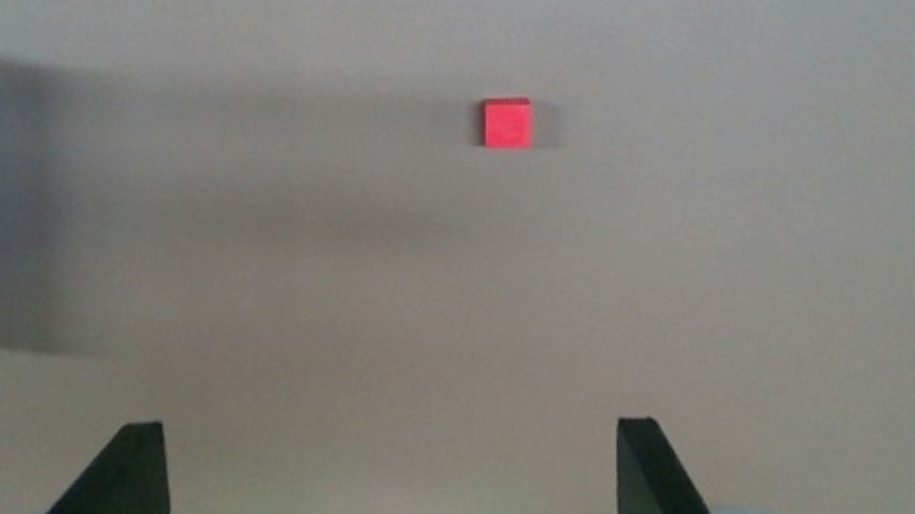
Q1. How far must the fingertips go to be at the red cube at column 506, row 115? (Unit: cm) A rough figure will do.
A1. That's about 45 cm.

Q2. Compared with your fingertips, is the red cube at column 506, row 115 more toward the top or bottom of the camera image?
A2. The red cube at column 506, row 115 is closer to the top edge than the fingertips.

